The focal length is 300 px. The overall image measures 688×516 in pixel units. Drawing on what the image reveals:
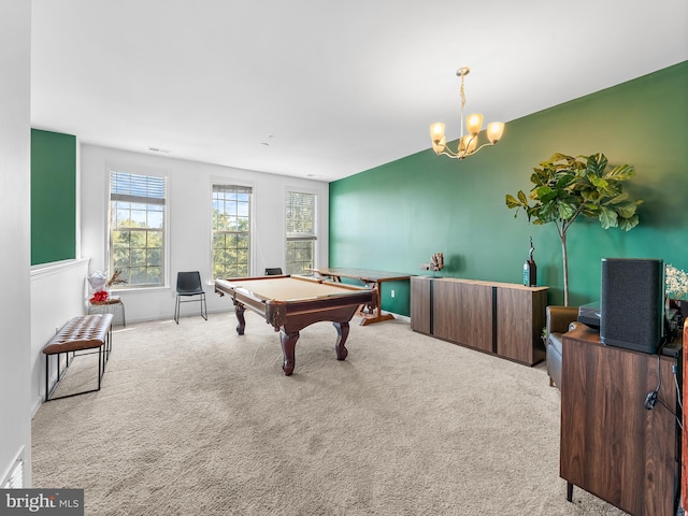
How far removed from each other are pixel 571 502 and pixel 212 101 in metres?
4.17

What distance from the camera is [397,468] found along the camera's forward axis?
5.45ft

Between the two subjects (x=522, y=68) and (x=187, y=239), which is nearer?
(x=522, y=68)

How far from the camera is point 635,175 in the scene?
278 cm

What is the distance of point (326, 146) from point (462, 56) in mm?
2557

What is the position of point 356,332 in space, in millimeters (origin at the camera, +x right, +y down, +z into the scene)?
(180, 1090, 4391)

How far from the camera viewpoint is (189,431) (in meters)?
2.01

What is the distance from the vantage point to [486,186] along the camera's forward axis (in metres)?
4.00

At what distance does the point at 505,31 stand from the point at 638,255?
91.8 inches

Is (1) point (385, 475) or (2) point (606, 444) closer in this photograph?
(2) point (606, 444)

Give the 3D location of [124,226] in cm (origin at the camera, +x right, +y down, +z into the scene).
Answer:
(-365, -53, 500)

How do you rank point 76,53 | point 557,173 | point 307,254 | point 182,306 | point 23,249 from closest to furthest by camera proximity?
1. point 23,249
2. point 76,53
3. point 557,173
4. point 182,306
5. point 307,254

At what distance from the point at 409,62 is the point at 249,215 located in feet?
14.7

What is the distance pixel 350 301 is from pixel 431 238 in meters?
2.25

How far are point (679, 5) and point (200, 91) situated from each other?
12.2 ft

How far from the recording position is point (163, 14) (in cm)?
199

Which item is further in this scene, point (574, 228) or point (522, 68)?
point (574, 228)

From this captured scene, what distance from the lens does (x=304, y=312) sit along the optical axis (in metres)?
2.85

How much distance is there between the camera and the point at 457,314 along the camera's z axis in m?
3.87

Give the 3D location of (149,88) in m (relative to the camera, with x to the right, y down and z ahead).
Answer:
(-1.89, -1.65, 2.93)

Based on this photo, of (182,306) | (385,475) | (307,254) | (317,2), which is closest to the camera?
(385,475)

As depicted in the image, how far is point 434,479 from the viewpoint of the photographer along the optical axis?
1581mm

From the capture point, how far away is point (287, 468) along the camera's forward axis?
5.49 ft
